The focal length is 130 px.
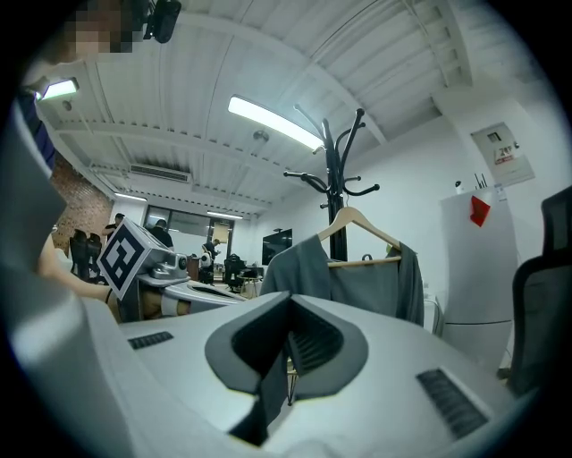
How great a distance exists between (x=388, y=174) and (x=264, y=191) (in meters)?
2.867

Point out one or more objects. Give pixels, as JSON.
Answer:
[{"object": "garment", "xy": [358, 281]}]

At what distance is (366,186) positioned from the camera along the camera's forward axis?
1.668m

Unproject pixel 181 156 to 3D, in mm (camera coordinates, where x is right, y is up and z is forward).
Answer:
(-2076, 1383, 2039)

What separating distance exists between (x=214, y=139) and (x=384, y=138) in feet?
8.266

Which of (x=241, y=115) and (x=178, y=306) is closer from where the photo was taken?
(x=178, y=306)

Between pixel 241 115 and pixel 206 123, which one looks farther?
pixel 206 123

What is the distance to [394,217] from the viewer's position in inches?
51.77

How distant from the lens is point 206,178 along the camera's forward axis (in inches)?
111.49

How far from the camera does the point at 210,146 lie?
1.799 metres

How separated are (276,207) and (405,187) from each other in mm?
3119

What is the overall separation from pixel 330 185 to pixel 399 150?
175.8 cm

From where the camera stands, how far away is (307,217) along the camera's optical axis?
8.685ft

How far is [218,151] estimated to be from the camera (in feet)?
6.158

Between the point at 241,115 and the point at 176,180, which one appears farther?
the point at 176,180

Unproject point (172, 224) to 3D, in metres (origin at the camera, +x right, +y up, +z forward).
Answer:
(-3.771, 0.131, 3.568)

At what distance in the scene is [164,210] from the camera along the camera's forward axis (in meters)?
3.444

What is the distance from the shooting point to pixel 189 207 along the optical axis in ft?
12.563
